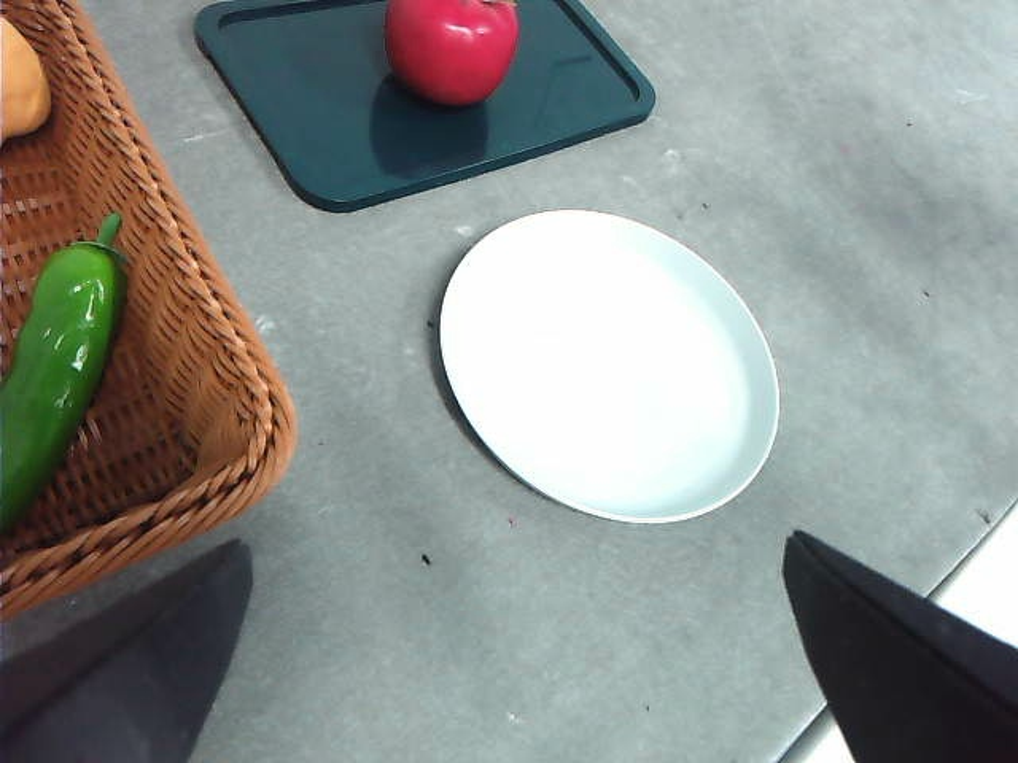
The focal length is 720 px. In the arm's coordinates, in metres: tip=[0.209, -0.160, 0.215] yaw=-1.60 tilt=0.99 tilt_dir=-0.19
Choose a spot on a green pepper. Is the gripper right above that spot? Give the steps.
Green pepper: pixel (54, 358)
Going straight down, the gripper lands at: (407, 743)
Error right in the image ≈ -0.149 m
Error up in the image ≈ 0.119 m
Image right, in the arm's axes = (cos(yaw), sin(yaw)) = (cos(-1.60), sin(-1.60)) = (-0.029, -1.000)
Image up, in the arm's axes = (-sin(yaw), cos(yaw)) = (1.000, -0.029)
Move = error right * image right + error up * image up = -0.149 * (-0.029, -1.000) + 0.119 * (1.000, -0.029) = (0.123, 0.146) m
New position = tip + move = (0.209, -0.160) + (0.123, 0.146) = (0.332, -0.014) m
Length of the move = sqrt(0.123^2 + 0.146^2) = 0.191 m
Lined up (within 0.02 m)? 0.191 >= 0.02, so no
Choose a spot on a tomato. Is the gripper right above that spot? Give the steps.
Tomato: pixel (450, 45)
Going straight down, the gripper lands at: (407, 743)
Error right in the image ≈ -0.013 m (as if seen from straight overhead; perspective puts the point's pixel right of the landing spot)
Error up in the image ≈ 0.340 m
Image right, in the arm's axes = (cos(yaw), sin(yaw)) = (cos(-1.60), sin(-1.60)) = (-0.029, -1.000)
Image up, in the arm's axes = (-sin(yaw), cos(yaw)) = (1.000, -0.029)
Move = error right * image right + error up * image up = -0.013 * (-0.029, -1.000) + 0.340 * (1.000, -0.029) = (0.340, 0.003) m
New position = tip + move = (0.209, -0.160) + (0.340, 0.003) = (0.549, -0.157) m
Length of the move = sqrt(0.340^2 + 0.003^2) = 0.340 m
Lined up (within 0.02 m)? 0.340 >= 0.02, so no
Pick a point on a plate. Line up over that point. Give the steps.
Plate: pixel (610, 364)
Going straight down, the gripper lands at: (407, 743)
Error right in the image ≈ 0.092 m
Error up in the image ≈ 0.184 m
Image right, in the arm's axes = (cos(yaw), sin(yaw)) = (cos(-1.60), sin(-1.60)) = (-0.029, -1.000)
Image up, in the arm's axes = (-sin(yaw), cos(yaw)) = (1.000, -0.029)
Move = error right * image right + error up * image up = 0.092 * (-0.029, -1.000) + 0.184 * (1.000, -0.029) = (0.181, -0.097) m
New position = tip + move = (0.209, -0.160) + (0.181, -0.097) = (0.390, -0.257) m
Length of the move = sqrt(0.181^2 + (-0.097)^2) = 0.205 m
Already lined up (within 0.02 m)? 0.205 >= 0.02, so no
